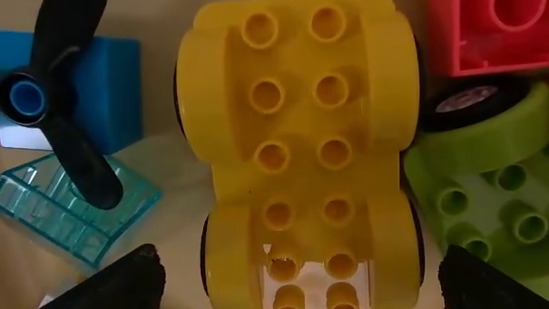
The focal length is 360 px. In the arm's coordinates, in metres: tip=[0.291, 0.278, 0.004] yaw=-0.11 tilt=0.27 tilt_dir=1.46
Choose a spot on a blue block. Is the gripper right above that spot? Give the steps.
Blue block: pixel (118, 93)
Going straight down, the gripper lands at: (299, 255)
Offset right in the picture ≈ -0.051 m
Offset up in the picture ≈ 0.046 m
Picture right, in the arm's axes = (cos(yaw), sin(yaw)) = (cos(-0.11), sin(-0.11)) = (0.994, -0.110)
Picture up, in the arm's axes = (-sin(yaw), cos(yaw)) = (0.110, 0.994)
Move = offset right · picture right + offset up · picture up = -0.051 · (0.994, -0.110) + 0.046 · (0.110, 0.994) = (-0.046, 0.051) m
New position = tip + move = (0.291, 0.278) + (-0.046, 0.051) = (0.245, 0.329) m
Distance to move = √((-0.046)² + 0.051²) = 0.069 m
Lined up (within 0.02 m)? 0.069 ≥ 0.02, so no
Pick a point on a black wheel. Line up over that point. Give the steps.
Black wheel: pixel (476, 102)
Going straight down, the gripper lands at: (299, 255)
Offset right in the picture ≈ 0.046 m
Offset up in the picture ≈ 0.043 m
Picture right, in the arm's axes = (cos(yaw), sin(yaw)) = (cos(-0.11), sin(-0.11)) = (0.994, -0.110)
Picture up, in the arm's axes = (-sin(yaw), cos(yaw)) = (0.110, 0.994)
Move = offset right · picture right + offset up · picture up = 0.046 · (0.994, -0.110) + 0.043 · (0.110, 0.994) = (0.050, 0.038) m
New position = tip + move = (0.291, 0.278) + (0.050, 0.038) = (0.341, 0.316) m
Distance to move = √(0.050² + 0.038²) = 0.063 m
Already lined up (within 0.02 m)? 0.063 ≥ 0.02, so no
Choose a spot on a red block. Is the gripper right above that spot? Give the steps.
Red block: pixel (517, 6)
Going straight down, the gripper lands at: (299, 255)
Offset right in the picture ≈ 0.056 m
Offset up in the picture ≈ 0.068 m
Picture right, in the arm's axes = (cos(yaw), sin(yaw)) = (cos(-0.11), sin(-0.11)) = (0.994, -0.110)
Picture up, in the arm's axes = (-sin(yaw), cos(yaw)) = (0.110, 0.994)
Move = offset right · picture right + offset up · picture up = 0.056 · (0.994, -0.110) + 0.068 · (0.110, 0.994) = (0.063, 0.061) m
New position = tip + move = (0.291, 0.278) + (0.063, 0.061) = (0.354, 0.339) m
Distance to move = √(0.063² + 0.061²) = 0.088 m
Lined up (within 0.02 m)? 0.088 ≥ 0.02, so no
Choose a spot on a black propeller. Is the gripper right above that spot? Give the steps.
Black propeller: pixel (68, 88)
Going straight down, the gripper lands at: (299, 255)
Offset right in the picture ≈ -0.062 m
Offset up in the picture ≈ 0.048 m
Picture right, in the arm's axes = (cos(yaw), sin(yaw)) = (cos(-0.11), sin(-0.11)) = (0.994, -0.110)
Picture up, in the arm's axes = (-sin(yaw), cos(yaw)) = (0.110, 0.994)
Move = offset right · picture right + offset up · picture up = -0.062 · (0.994, -0.110) + 0.048 · (0.110, 0.994) = (-0.056, 0.055) m
New position = tip + move = (0.291, 0.278) + (-0.056, 0.055) = (0.235, 0.333) m
Distance to move = √((-0.056)² + 0.055²) = 0.078 m
Lined up (within 0.02 m)? 0.078 ≥ 0.02, so no
